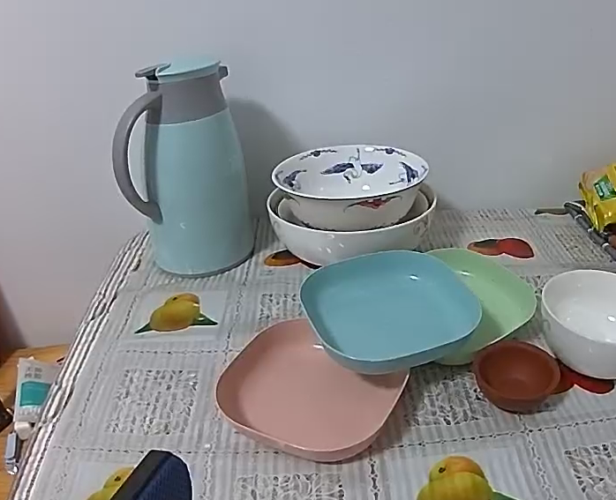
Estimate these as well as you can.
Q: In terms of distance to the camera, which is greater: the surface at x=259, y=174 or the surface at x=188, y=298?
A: the surface at x=259, y=174
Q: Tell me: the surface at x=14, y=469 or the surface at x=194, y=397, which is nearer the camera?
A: the surface at x=194, y=397
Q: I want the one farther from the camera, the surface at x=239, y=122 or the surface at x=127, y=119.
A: the surface at x=239, y=122
